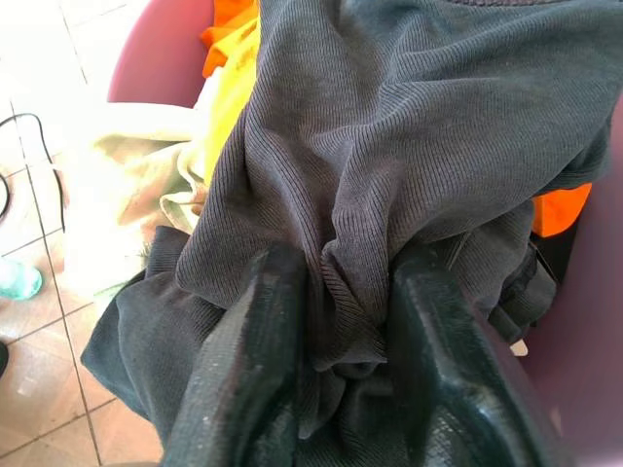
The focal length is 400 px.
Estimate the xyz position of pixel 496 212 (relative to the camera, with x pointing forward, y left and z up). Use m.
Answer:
(0.096, -0.045, 0.004)

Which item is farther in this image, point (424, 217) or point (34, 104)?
point (34, 104)

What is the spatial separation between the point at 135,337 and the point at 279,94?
88 mm

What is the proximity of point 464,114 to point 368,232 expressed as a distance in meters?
0.039

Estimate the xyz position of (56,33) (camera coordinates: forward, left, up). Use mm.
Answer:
(1013, 651, 502)

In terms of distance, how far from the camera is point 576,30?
0.100m

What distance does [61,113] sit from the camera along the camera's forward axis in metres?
0.927

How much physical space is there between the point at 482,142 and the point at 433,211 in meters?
0.021

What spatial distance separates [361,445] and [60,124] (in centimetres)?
105.2

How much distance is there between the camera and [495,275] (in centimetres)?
11.0

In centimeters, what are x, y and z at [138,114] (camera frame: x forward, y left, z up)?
(20.8, 9.1, 6.1)

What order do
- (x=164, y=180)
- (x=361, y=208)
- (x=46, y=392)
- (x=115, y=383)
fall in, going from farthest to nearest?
(x=46, y=392) > (x=164, y=180) > (x=115, y=383) > (x=361, y=208)

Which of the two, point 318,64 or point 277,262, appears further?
point 318,64

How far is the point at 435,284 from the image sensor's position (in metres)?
0.071

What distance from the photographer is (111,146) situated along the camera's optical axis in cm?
20.2

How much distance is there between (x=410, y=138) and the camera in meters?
0.091

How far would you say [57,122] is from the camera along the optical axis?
92.0 cm

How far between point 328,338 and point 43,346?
35.01 inches

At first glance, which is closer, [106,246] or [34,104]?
[106,246]

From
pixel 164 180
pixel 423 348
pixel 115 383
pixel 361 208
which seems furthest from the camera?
pixel 164 180

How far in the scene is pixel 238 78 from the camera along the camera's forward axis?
0.672ft

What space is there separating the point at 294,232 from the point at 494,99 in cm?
5.8

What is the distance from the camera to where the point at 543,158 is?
93 millimetres
